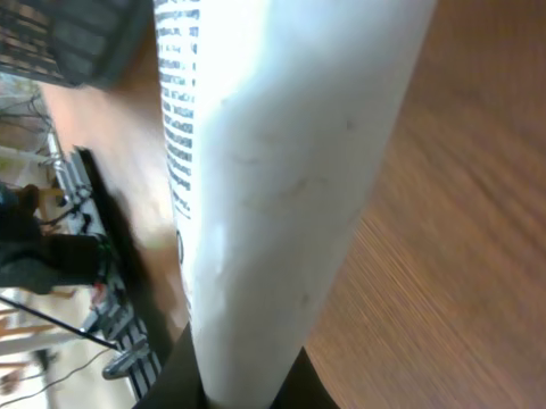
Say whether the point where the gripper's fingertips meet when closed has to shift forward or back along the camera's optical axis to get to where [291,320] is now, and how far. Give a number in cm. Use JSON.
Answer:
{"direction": "back", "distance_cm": 3.4}

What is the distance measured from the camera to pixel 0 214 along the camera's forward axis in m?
0.342

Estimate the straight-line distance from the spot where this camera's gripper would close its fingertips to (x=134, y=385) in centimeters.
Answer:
37.3

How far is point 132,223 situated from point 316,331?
283mm

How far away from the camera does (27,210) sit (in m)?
0.368

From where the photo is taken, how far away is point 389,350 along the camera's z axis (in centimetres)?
27.3

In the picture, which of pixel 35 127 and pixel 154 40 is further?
pixel 35 127

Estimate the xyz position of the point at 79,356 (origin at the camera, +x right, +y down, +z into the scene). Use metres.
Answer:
(-1.082, 0.849, 1.950)

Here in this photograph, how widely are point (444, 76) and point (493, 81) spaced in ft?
0.100

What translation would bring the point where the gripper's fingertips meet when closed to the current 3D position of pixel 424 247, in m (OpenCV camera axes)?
(0.115, -0.005, 0.175)

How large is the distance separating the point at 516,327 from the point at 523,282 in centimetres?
2.7

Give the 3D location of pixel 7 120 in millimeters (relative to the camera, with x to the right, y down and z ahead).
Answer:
(-1644, -519, 2110)

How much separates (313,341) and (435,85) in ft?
0.713

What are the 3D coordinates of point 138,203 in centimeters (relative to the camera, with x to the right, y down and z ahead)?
(-17.5, -0.1, 46.3)

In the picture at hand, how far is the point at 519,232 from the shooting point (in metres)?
0.241

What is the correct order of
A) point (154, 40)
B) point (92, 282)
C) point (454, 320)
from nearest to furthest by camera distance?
point (454, 320) < point (92, 282) < point (154, 40)

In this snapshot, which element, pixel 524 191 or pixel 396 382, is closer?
pixel 524 191

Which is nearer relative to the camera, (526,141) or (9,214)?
(526,141)

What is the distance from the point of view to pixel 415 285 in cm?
27.0

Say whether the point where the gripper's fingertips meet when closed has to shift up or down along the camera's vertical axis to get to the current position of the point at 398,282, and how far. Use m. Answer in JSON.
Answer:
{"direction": "down", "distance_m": 0.022}

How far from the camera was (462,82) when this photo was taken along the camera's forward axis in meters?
0.269

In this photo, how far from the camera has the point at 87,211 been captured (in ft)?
1.557

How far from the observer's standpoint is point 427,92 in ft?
0.925

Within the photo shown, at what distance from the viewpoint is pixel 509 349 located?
23.6cm

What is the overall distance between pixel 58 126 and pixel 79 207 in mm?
238

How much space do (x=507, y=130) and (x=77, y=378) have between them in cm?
231.7

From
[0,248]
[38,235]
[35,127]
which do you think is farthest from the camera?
[35,127]
